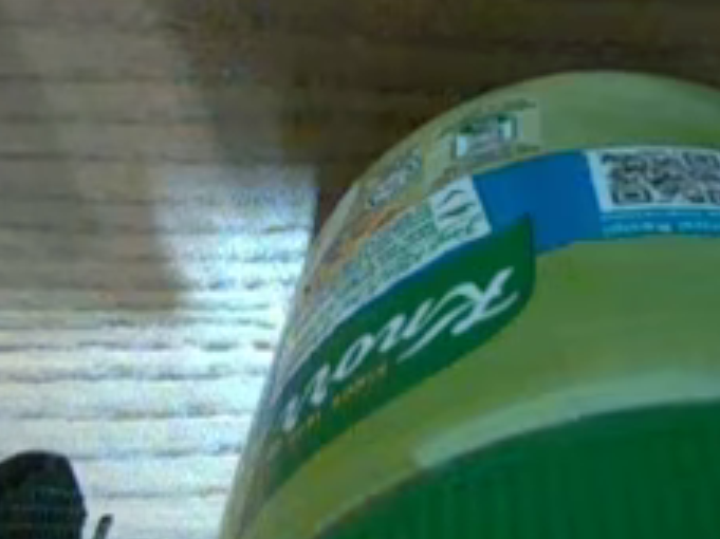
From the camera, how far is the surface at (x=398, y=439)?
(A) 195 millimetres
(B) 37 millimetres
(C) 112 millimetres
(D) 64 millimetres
D

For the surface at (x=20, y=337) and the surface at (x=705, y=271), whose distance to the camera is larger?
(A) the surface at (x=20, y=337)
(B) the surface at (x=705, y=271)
A

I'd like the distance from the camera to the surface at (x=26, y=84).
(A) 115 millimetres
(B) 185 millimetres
A

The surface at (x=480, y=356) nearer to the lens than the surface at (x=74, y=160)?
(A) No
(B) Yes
B

